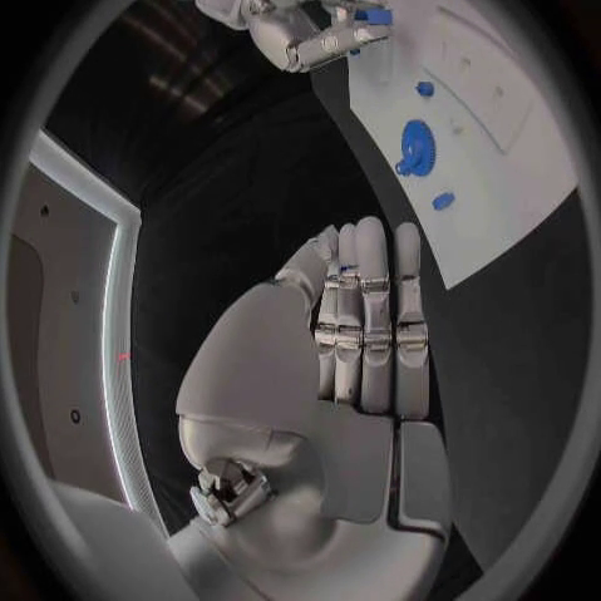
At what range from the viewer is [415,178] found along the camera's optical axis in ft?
0.630

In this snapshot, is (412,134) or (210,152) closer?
(412,134)

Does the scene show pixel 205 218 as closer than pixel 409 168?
No

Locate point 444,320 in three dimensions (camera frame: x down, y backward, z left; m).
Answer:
(0.028, -0.232, -0.254)

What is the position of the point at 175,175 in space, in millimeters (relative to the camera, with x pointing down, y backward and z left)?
(-878, -1086, 1101)

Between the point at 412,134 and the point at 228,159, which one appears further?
the point at 228,159

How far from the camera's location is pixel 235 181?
32.71 inches

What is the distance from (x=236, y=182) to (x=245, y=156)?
167 mm

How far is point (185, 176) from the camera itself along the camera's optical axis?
1019 millimetres

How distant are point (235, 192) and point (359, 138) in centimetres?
71.1

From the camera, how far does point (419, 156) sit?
0.481 ft

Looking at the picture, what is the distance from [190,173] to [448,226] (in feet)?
4.972

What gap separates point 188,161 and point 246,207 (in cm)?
94.1

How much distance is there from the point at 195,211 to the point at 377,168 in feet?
3.326

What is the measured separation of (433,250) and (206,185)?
3.939 feet

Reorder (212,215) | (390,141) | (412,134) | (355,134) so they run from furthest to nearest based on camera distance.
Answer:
1. (212,215)
2. (355,134)
3. (390,141)
4. (412,134)

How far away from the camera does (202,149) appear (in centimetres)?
103.8

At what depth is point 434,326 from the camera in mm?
270

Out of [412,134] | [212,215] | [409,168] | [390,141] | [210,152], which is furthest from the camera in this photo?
[210,152]

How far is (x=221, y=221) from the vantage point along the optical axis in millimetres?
789

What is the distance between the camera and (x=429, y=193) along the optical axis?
0.174 m

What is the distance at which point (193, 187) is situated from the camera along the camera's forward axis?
0.943m

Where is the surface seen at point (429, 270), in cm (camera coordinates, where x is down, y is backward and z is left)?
(-4.3, -24.8, -23.0)
